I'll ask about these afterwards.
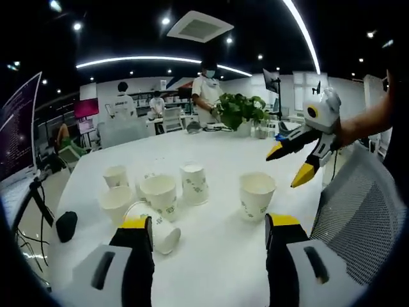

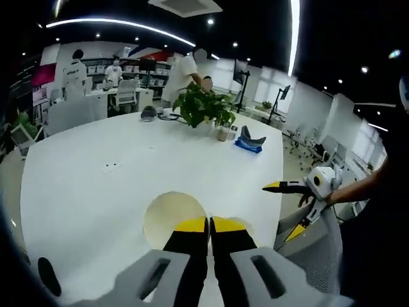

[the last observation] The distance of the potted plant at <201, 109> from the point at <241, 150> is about 0.338 m.
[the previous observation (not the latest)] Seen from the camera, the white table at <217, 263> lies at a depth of 0.163 m.
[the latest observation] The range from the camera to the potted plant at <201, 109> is 0.698 m.
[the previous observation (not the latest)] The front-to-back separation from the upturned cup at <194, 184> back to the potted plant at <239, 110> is 0.496 m.
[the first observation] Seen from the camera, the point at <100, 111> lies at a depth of 3.330 m.
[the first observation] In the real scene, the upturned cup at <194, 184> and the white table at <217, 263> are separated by 0.173 m, point to point.
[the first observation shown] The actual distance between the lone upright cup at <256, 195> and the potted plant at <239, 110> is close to 0.679 m.
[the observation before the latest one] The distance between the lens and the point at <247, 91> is 5.789 m.
